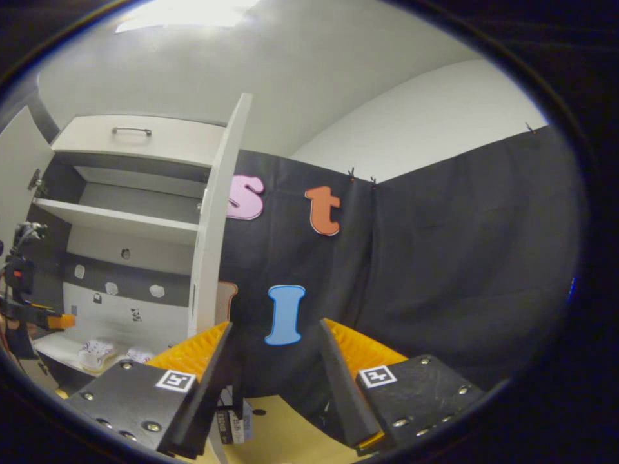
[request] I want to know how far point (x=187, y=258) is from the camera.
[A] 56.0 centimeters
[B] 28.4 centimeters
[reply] [A] 56.0 centimeters
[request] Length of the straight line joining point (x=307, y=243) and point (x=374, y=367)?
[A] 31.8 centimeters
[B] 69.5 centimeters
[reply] [B] 69.5 centimeters
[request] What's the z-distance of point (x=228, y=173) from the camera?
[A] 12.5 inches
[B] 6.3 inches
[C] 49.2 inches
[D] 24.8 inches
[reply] [B] 6.3 inches
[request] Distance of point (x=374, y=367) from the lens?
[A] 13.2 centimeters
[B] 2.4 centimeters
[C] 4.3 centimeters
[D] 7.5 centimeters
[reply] [D] 7.5 centimeters
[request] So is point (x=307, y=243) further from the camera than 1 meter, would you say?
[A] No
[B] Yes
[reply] [A] No
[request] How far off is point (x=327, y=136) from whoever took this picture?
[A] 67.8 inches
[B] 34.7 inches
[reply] [A] 67.8 inches
